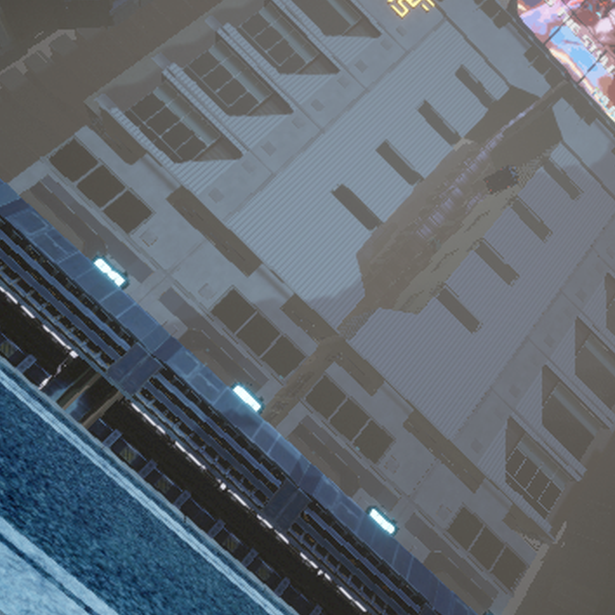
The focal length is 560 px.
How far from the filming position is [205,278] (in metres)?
43.2

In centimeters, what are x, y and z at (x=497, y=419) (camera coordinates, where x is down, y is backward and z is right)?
(958, -4704, 1658)

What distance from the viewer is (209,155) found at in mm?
45005

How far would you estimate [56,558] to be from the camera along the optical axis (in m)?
3.22

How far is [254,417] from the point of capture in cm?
1783

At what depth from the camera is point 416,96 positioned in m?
49.3

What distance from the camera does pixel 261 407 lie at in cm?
1904

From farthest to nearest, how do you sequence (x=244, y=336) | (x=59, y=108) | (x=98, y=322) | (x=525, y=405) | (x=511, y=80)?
(x=59, y=108) → (x=511, y=80) → (x=525, y=405) → (x=244, y=336) → (x=98, y=322)

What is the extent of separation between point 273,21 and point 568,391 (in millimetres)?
42629

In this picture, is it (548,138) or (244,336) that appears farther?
(548,138)

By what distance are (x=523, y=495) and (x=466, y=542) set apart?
666 cm

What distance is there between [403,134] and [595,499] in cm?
3906

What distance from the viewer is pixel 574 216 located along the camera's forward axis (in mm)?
51524

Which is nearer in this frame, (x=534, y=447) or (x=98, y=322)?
(x=98, y=322)

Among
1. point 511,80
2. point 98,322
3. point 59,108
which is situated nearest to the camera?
point 98,322

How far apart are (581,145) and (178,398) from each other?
51.4 meters

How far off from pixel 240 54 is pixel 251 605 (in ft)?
155

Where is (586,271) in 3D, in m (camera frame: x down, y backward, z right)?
(-3.50, -51.03, 27.17)

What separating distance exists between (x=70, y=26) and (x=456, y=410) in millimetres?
43351

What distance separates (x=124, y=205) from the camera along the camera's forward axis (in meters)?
42.8

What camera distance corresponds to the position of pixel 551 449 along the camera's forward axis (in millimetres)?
47833

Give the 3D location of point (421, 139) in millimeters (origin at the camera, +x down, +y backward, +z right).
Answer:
(-15351, -48892, 10505)

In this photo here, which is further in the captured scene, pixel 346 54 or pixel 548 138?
pixel 548 138
